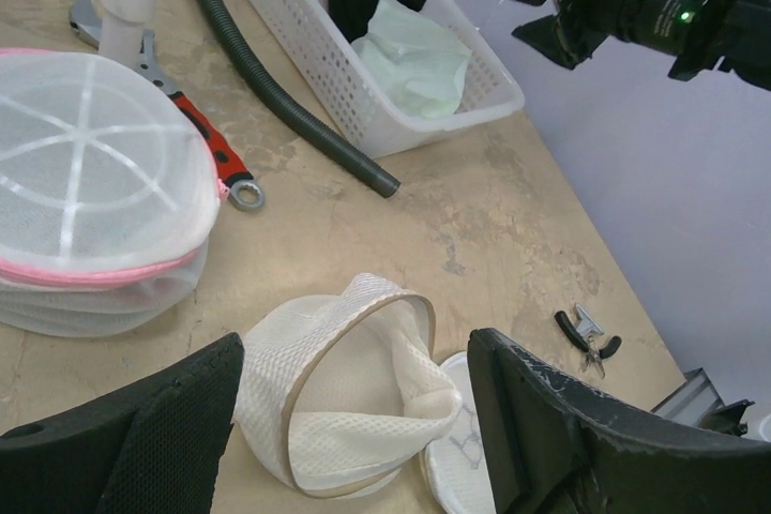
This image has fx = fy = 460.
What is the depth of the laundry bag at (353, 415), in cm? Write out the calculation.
Real span ≈ 15.6 cm
Edge pixels: (308, 296), (380, 486)
Span in the image = sqrt((380 - 308)^2 + (486 - 296)^2) = 203 px
Distance from the camera = focal length * real span / span in the image = 460 * 15.6 / 203 = 35.3 cm
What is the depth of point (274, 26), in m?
0.539
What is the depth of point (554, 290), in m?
0.606
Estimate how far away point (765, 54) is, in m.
0.306
